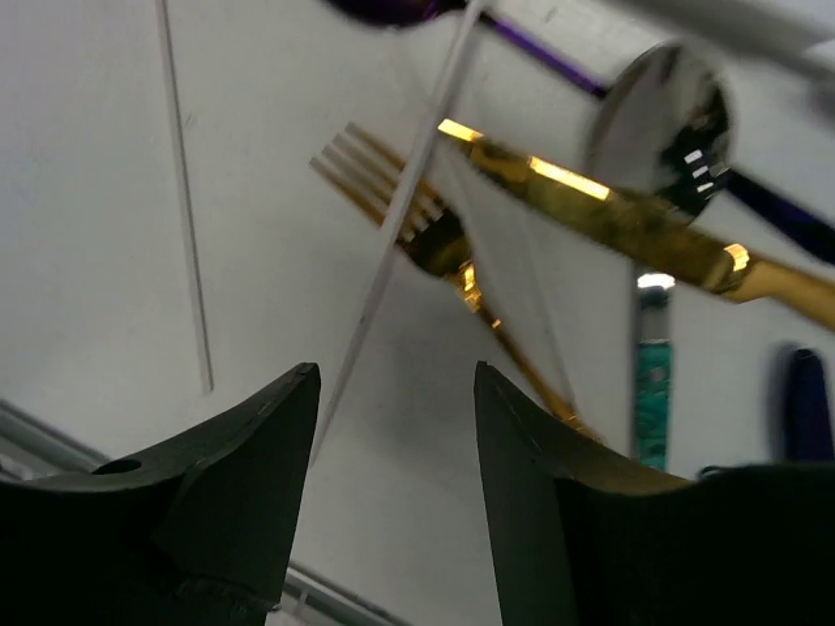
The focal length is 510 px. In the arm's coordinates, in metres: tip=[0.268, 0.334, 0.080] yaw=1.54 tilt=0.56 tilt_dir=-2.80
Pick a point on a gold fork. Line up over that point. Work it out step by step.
Gold fork: pixel (433, 240)
Where the gripper would land: (439, 304)
Error right in the picture ≈ -0.003 m
Error up in the picture ≈ 0.027 m
Picture right, in the arm's axes = (cos(yaw), sin(yaw)) = (cos(1.54), sin(1.54)) = (0.031, 1.000)
Picture up, in the arm's axes = (-sin(yaw), cos(yaw)) = (-1.000, 0.031)
Move = error right × picture right + error up × picture up = -0.003 × (0.031, 1.000) + 0.027 × (-1.000, 0.031) = (-0.027, -0.002) m
Goal = tip + move = (0.268, 0.334) + (-0.027, -0.002) = (0.241, 0.332) m
Length of the move = √((-0.027)² + (-0.002)²) = 0.027 m
Lined up to begin with (within 0.02 m)? 0.027 ≥ 0.02, so no
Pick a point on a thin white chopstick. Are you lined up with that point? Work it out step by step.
Thin white chopstick: pixel (448, 78)
Where the gripper would land: (439, 304)
Error right in the picture ≈ 0.002 m
Error up in the picture ≈ 0.084 m
Picture right, in the arm's axes = (cos(yaw), sin(yaw)) = (cos(1.54), sin(1.54)) = (0.031, 1.000)
Picture up, in the arm's axes = (-sin(yaw), cos(yaw)) = (-1.000, 0.031)
Move = error right × picture right + error up × picture up = 0.002 × (0.031, 1.000) + 0.084 × (-1.000, 0.031) = (-0.084, 0.005) m
Goal = tip + move = (0.268, 0.334) + (-0.084, 0.005) = (0.184, 0.339) m
Length of the move = √((-0.084)² + 0.005²) = 0.084 m
Lined up (within 0.02 m)? 0.084 ≥ 0.02, so no
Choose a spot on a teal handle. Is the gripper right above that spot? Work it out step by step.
Teal handle: pixel (654, 372)
Where the gripper would land: (439, 304)
Error right in the picture ≈ 0.086 m
Error up in the picture ≈ -0.019 m
Picture right, in the arm's axes = (cos(yaw), sin(yaw)) = (cos(1.54), sin(1.54)) = (0.031, 1.000)
Picture up, in the arm's axes = (-sin(yaw), cos(yaw)) = (-1.000, 0.031)
Move = error right × picture right + error up × picture up = 0.086 × (0.031, 1.000) + (-0.019) × (-1.000, 0.031) = (0.022, 0.085) m
Goal = tip + move = (0.268, 0.334) + (0.022, 0.085) = (0.290, 0.419) m
Length of the move = √(0.022² + 0.085²) = 0.088 m
Lined up (within 0.02 m)? 0.088 ≥ 0.02, so no
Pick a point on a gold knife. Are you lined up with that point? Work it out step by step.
Gold knife: pixel (633, 222)
Where the gripper would land: (439, 304)
Error right in the picture ≈ 0.069 m
Error up in the picture ≈ 0.038 m
Picture right, in the arm's axes = (cos(yaw), sin(yaw)) = (cos(1.54), sin(1.54)) = (0.031, 1.000)
Picture up, in the arm's axes = (-sin(yaw), cos(yaw)) = (-1.000, 0.031)
Move = error right × picture right + error up × picture up = 0.069 × (0.031, 1.000) + 0.038 × (-1.000, 0.031) = (-0.036, 0.070) m
Goal = tip + move = (0.268, 0.334) + (-0.036, 0.070) = (0.232, 0.404) m
Length of the move = √((-0.036)² + 0.070²) = 0.079 m
Lined up (within 0.02 m)? 0.079 ≥ 0.02, so no
